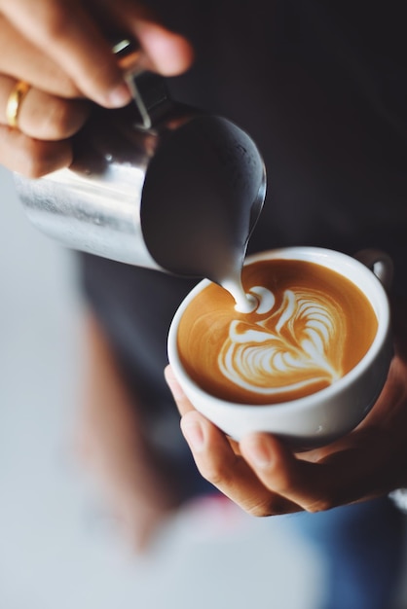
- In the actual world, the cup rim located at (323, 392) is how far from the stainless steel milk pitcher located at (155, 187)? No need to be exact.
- 12 cm
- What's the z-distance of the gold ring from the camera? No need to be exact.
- 41 cm
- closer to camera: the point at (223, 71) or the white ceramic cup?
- the white ceramic cup
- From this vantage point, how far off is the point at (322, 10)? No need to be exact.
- 58 cm
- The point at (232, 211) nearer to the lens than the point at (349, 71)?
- yes
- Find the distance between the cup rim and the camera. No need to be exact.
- 45 cm
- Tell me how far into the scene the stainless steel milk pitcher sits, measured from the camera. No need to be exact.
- 44 cm
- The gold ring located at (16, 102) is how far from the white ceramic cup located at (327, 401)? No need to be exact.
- 18 cm
